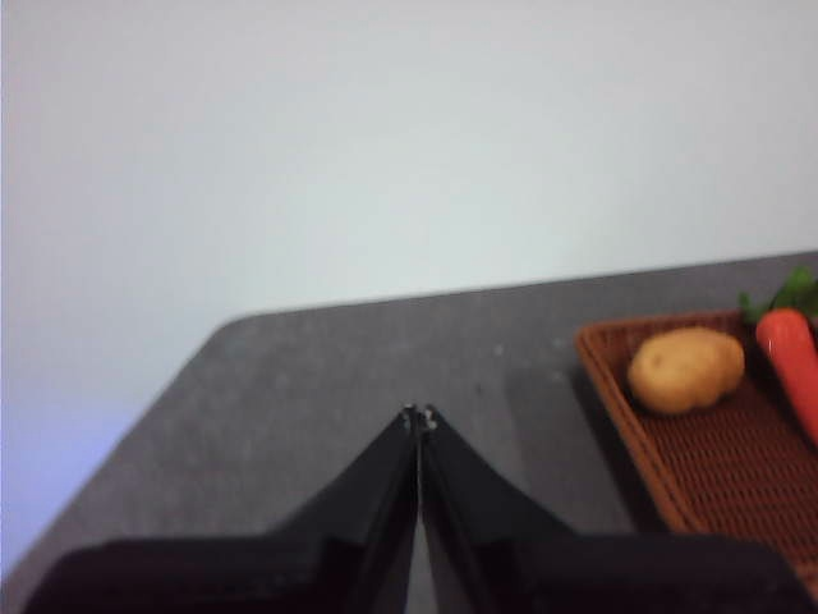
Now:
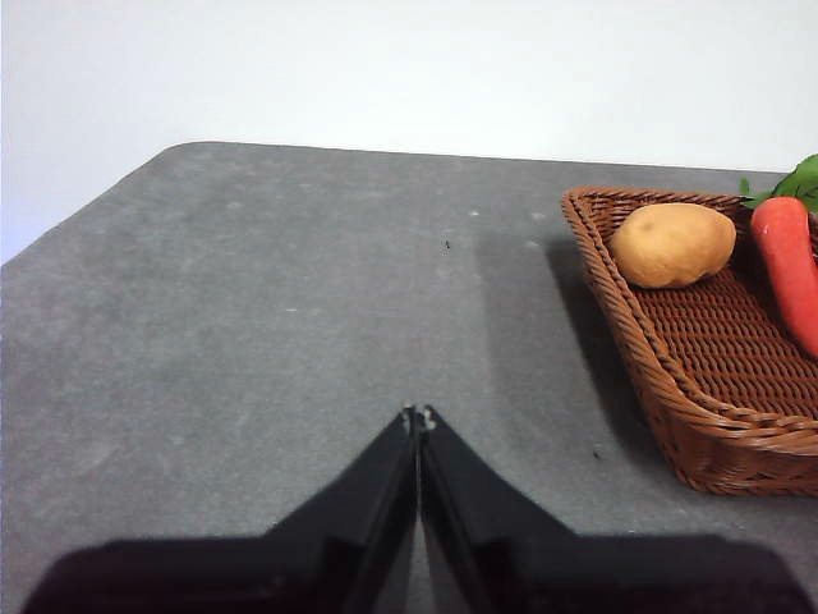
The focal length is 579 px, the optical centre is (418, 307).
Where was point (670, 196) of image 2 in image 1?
[675, 320]
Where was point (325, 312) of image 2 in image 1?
hidden
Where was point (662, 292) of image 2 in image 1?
[688, 418]
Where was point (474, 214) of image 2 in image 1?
[499, 351]
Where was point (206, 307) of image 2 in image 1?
[268, 495]
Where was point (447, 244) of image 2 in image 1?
[478, 389]
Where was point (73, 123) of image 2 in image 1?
[135, 318]
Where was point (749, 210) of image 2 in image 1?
[752, 324]
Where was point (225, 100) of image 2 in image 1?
[264, 277]
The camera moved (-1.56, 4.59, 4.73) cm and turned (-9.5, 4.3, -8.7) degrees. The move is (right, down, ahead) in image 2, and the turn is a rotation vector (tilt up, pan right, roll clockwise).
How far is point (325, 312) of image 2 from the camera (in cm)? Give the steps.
Match in image 1: hidden, so can't triangulate
Estimated depth ≈ 38.9 cm
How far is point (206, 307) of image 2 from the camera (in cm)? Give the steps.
Match in image 1: (268, 495)
Lens distortion: small
Corrected for the turn = (268, 495) rotated by (9.5, -4.3, 8.7) degrees = (208, 369)
Shift in y = 369 - 307 = 62 px
Pixels from centre = 369 - 307 = 62 px
Depth = (focal length * move down - pixels from centre * move ahead) / shift = (579 * 4.59 - 62 * 4.73) / 62 = (2657.61 - 293.26) / 62 = 2364.35 / 62 = 38.1 cm
